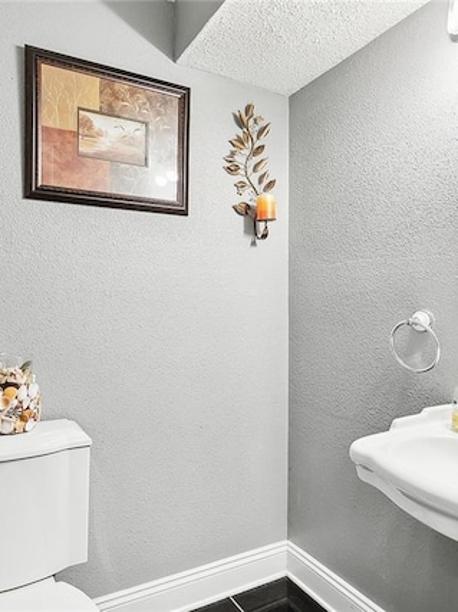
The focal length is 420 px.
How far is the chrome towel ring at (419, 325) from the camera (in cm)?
129.9
